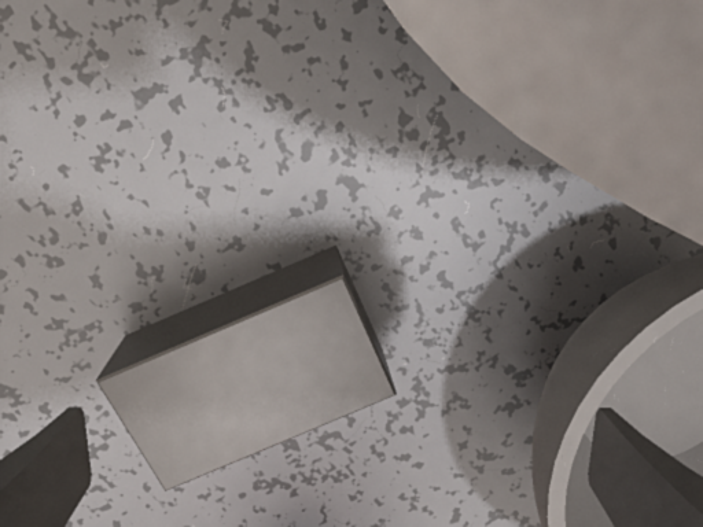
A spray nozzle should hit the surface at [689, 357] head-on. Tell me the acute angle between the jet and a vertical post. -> 0 deg
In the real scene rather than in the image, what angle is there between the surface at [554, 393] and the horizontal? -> 74 deg
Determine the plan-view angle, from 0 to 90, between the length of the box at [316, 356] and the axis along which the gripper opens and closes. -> 23 deg
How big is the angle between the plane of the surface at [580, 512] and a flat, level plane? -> 60 deg
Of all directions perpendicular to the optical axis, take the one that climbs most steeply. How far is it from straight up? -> 72 deg
